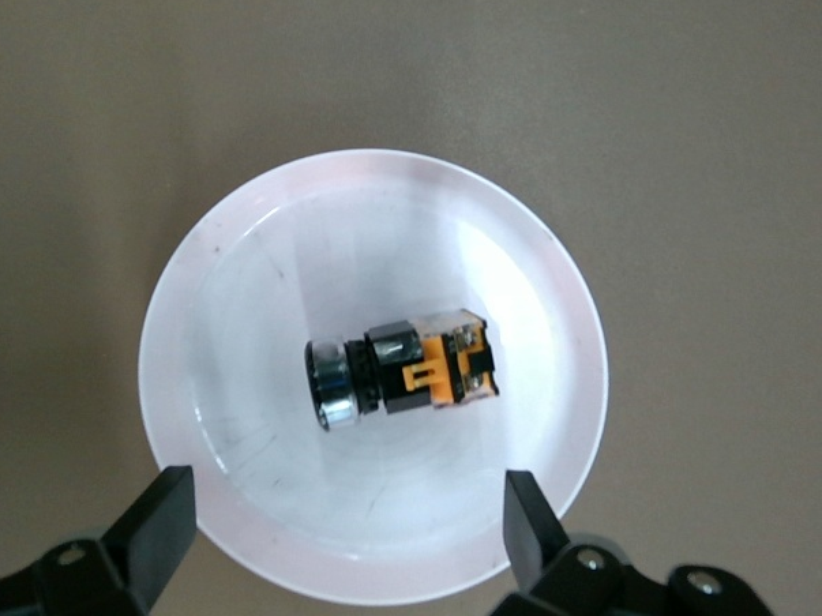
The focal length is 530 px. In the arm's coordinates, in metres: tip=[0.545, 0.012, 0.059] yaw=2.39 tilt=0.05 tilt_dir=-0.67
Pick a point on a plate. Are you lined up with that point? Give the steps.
Plate: pixel (345, 241)
Where the gripper would land: (369, 412)
Error right in the picture ≈ -0.008 m
Error up in the picture ≈ 0.073 m
Picture right, in the arm's axes = (cos(yaw), sin(yaw)) = (cos(2.39), sin(2.39)) = (-0.731, 0.683)
Picture up, in the arm's axes = (-sin(yaw), cos(yaw)) = (-0.683, -0.731)
Move = error right × picture right + error up × picture up = -0.008 × (-0.731, 0.683) + 0.073 × (-0.683, -0.731) = (-0.044, -0.059) m
New position = tip + move = (0.545, 0.012) + (-0.044, -0.059) = (0.501, -0.047) m
Length of the move = √((-0.044)² + (-0.059)²) = 0.074 m
Lined up (within 0.02 m)? 0.074 ≥ 0.02, so no
